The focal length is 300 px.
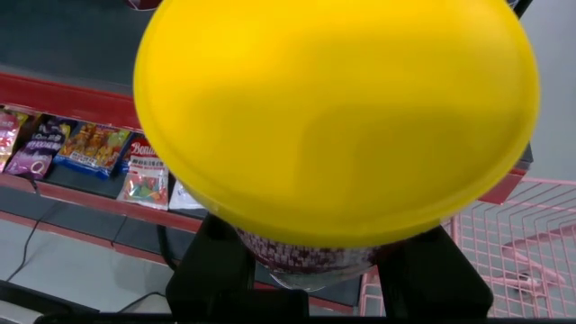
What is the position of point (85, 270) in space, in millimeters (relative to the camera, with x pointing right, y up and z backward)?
(-742, -392, -1084)

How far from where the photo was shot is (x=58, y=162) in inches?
28.73

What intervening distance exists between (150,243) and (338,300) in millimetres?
673

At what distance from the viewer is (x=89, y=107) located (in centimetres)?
31.6

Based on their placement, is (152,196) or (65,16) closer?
(65,16)

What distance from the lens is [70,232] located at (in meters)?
1.085

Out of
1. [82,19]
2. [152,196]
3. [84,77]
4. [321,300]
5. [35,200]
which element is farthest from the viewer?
[35,200]

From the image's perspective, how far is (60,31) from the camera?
0.355 meters

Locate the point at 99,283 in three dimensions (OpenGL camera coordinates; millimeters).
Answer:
(-678, -431, -1066)

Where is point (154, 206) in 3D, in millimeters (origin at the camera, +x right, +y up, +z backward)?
(-306, -99, -681)

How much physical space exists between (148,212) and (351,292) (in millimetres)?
662

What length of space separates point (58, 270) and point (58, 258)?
0.043 metres

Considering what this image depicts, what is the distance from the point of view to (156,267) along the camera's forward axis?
42.37 inches

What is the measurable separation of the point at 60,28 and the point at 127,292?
976 millimetres

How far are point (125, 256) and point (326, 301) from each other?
0.749 metres

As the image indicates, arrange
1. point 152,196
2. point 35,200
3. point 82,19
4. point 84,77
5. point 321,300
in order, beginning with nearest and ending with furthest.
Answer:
point 84,77, point 82,19, point 152,196, point 321,300, point 35,200

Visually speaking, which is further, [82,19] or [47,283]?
[47,283]

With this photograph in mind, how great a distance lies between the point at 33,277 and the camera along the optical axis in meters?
1.082

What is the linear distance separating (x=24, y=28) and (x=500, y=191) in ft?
1.860

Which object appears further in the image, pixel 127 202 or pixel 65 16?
pixel 127 202

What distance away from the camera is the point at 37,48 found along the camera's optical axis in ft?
1.115

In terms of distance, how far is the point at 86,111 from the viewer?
31.9cm

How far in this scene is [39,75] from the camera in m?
0.315
